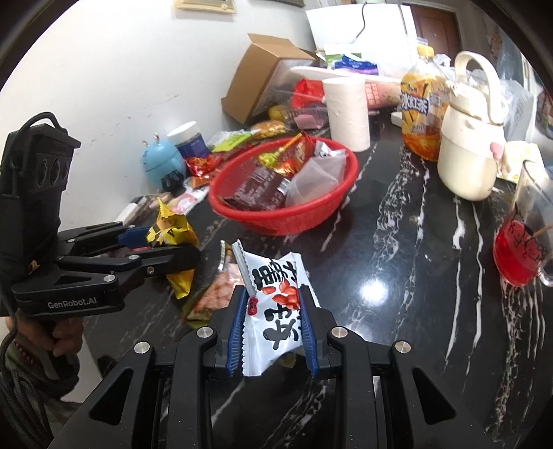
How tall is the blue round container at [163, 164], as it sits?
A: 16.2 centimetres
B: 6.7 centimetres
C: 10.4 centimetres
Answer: C: 10.4 centimetres
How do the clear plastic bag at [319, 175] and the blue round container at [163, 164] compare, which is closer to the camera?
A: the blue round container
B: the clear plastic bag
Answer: B: the clear plastic bag
